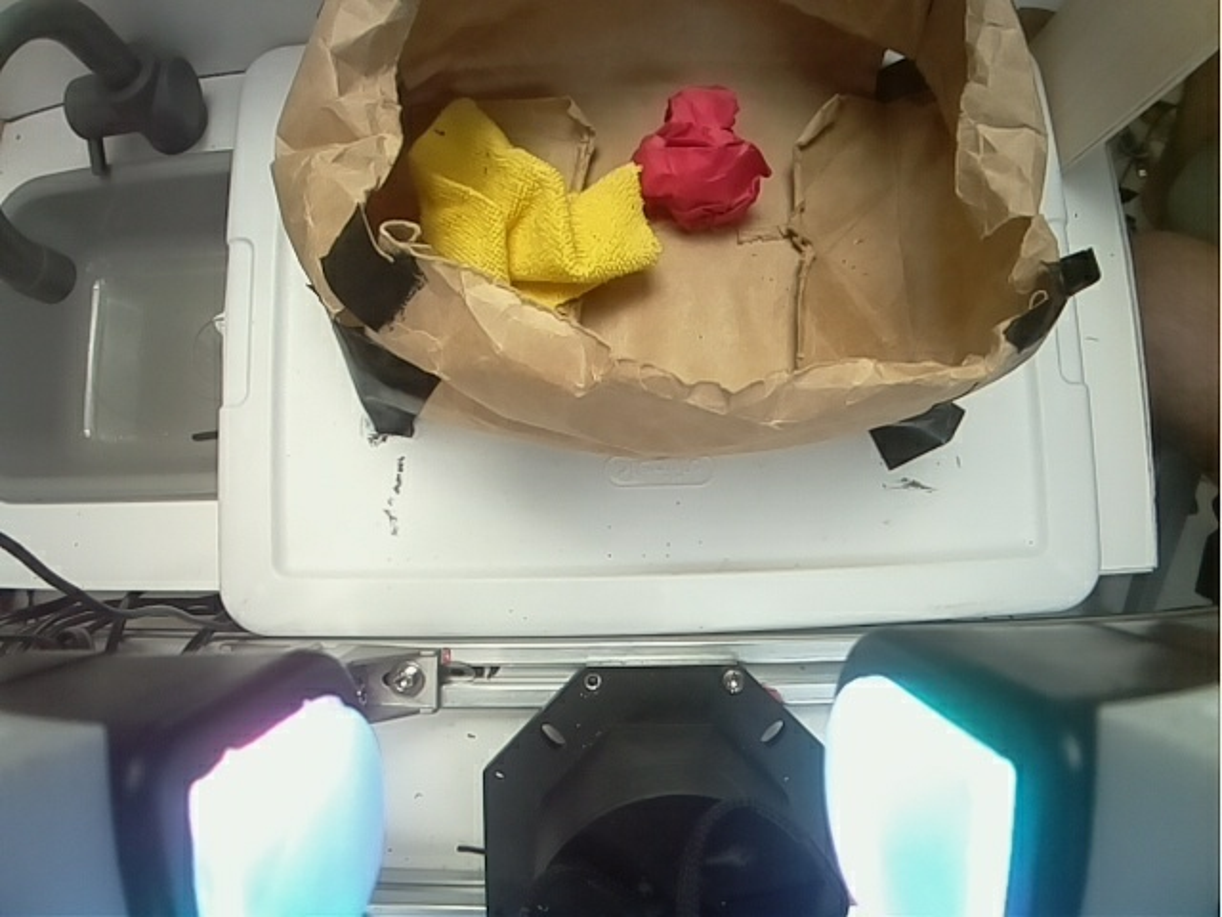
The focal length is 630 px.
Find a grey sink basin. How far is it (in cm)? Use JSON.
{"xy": [111, 367], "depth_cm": 33.1}
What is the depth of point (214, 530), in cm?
29.9
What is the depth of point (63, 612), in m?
0.299
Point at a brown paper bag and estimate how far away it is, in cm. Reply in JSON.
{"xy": [884, 285], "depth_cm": 29.4}
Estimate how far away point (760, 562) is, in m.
0.286
